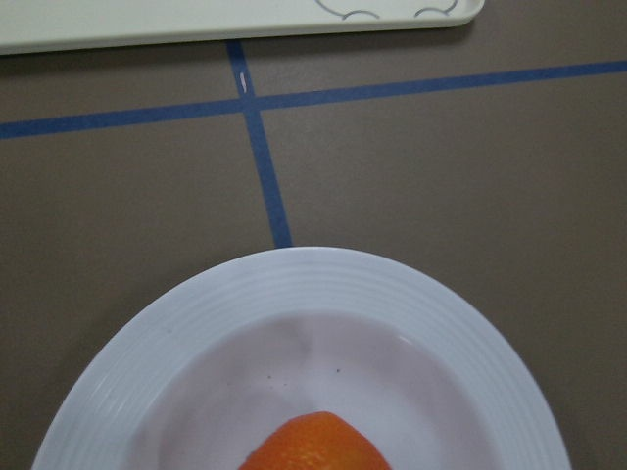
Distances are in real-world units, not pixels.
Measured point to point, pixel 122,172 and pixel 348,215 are 5 inches apart.
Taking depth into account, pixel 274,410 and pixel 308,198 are 5 inches apart.
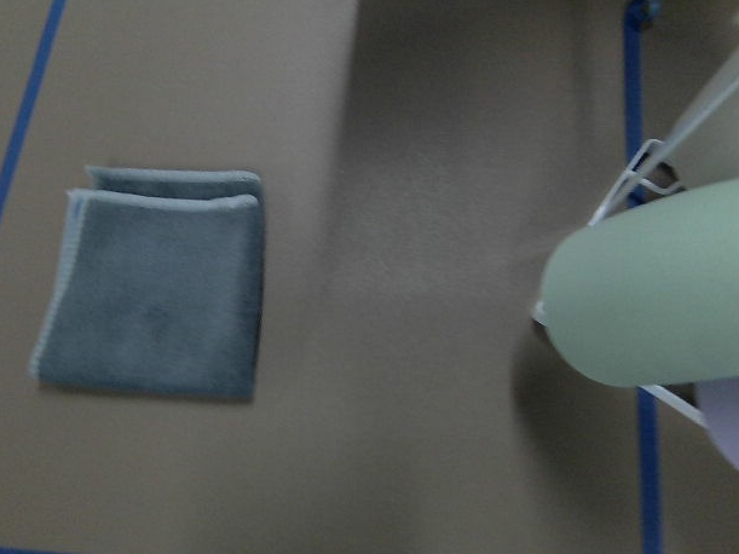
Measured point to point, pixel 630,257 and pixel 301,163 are 8 inches apart.
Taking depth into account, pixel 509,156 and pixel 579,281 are 6 inches apart.
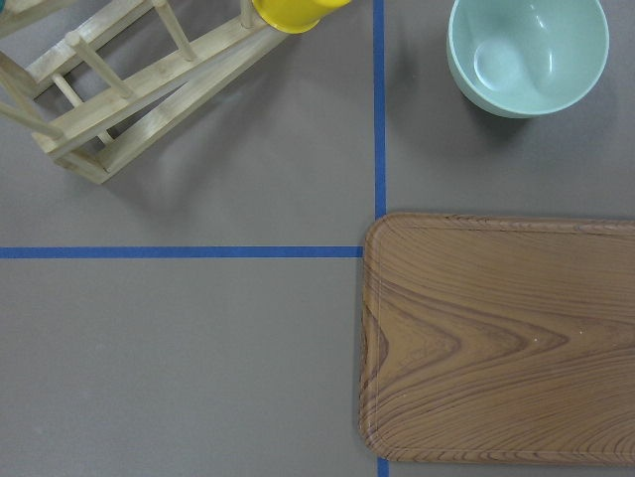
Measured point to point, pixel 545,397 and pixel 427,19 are 14 inches apart.
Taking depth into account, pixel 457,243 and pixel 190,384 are 10 inches apart.
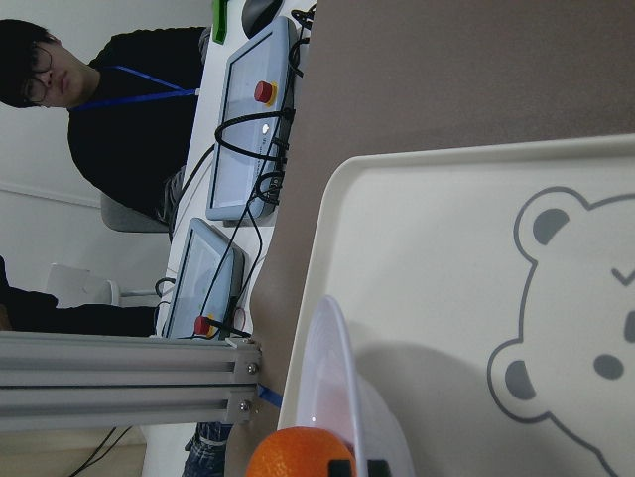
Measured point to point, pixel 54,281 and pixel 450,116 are 78 inches apart.
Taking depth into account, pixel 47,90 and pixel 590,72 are 48 inches apart.
